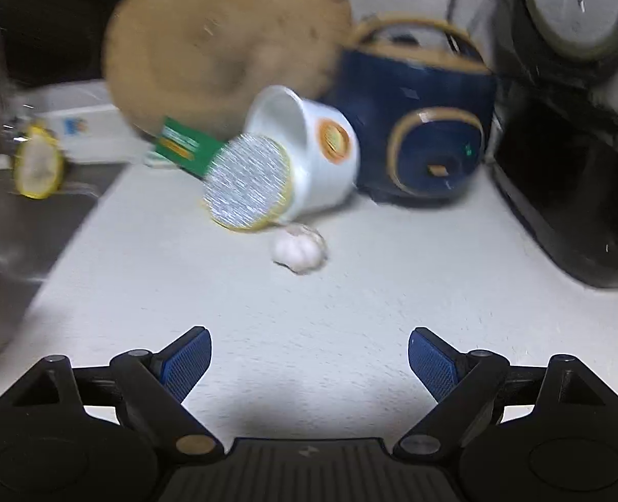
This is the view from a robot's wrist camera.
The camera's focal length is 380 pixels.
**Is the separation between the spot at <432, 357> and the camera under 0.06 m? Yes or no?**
no

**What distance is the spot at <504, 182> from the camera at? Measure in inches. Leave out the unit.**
19.1

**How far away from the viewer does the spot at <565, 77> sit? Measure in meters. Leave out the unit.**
0.446

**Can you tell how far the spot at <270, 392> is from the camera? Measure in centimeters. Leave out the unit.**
26.4

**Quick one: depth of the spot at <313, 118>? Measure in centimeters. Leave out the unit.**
35.0

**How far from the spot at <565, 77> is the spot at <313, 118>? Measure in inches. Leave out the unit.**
16.7

